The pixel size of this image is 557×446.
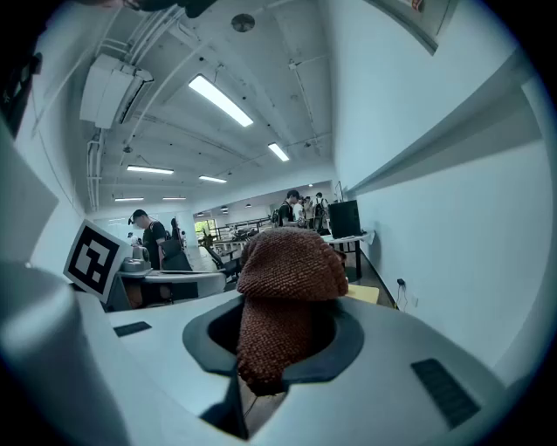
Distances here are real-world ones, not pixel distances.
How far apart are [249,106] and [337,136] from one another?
2.043m

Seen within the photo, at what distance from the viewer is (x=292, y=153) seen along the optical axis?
434.9 cm

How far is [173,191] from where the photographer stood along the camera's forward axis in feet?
17.016

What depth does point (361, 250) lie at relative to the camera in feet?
9.508

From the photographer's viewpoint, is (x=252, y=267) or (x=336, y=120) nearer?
(x=252, y=267)

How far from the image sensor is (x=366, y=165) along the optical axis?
1.308 meters

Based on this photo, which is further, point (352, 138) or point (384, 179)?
point (352, 138)

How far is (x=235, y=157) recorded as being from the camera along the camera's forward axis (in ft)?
13.731

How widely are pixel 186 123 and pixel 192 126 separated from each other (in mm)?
160

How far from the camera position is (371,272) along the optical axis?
6.305 feet

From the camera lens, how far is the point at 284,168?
4869 millimetres

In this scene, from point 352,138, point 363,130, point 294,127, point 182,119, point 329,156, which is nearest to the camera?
point 363,130

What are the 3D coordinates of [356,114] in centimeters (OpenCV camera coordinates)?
(89.6, -123.1, 111.2)

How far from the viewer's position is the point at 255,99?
1.907 metres

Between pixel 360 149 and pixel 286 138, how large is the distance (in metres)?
2.663

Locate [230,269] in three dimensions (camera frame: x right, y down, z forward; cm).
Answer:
(-81.6, 79.9, 213.1)

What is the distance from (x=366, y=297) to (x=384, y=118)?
1.173 metres
